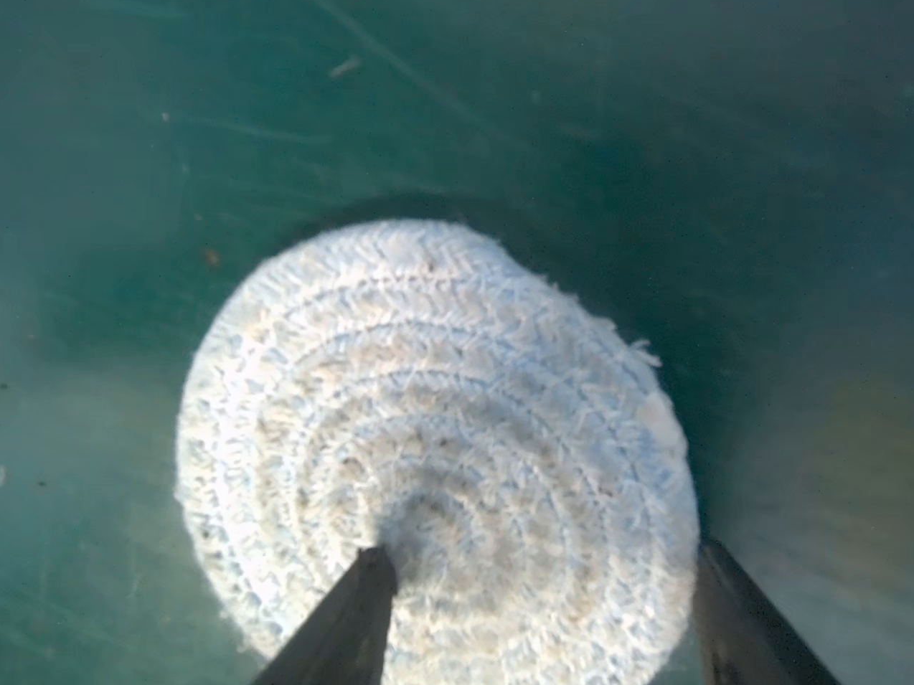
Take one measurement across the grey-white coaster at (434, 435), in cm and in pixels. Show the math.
Physical span ≈ 10.6 cm
Edges: (204, 337), (679, 641)
Apparent span = √((679 − 204)² + (641 − 337)²) = 564 px
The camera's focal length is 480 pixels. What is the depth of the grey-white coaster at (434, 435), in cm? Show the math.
Distance from the camera = focal length × physical span / apparent span = 480 × 10.6 / 564 = 9.0 cm
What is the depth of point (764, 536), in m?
0.093
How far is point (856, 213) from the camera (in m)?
0.077
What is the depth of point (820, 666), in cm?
6.4
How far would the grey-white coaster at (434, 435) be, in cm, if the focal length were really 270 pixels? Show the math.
Distance from the camera = focal length × physical span / apparent span = 270 × 10.6 / 564 = 5.1 cm
